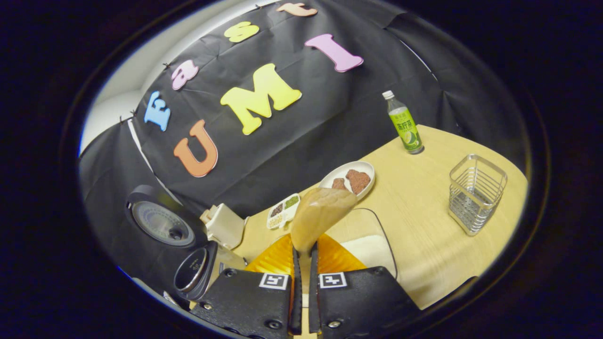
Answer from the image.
From this vantage point, how far off is the spot at pixel column 424, row 138?
Answer: 0.402 m.
How far is the spot at pixel column 367, row 141 from where the picture was taken?
Answer: 0.647 m.
What is the range offset of the spot at pixel column 228, row 210 behind the spot at pixel column 322, row 276?
Answer: 0.551 m.
what's the real distance the spot at pixel column 322, row 276 to the spot at pixel column 386, row 200
Answer: 0.321 m.
how far away is the spot at pixel column 333, row 171 from the camera in this shot
Answer: 0.547 m.
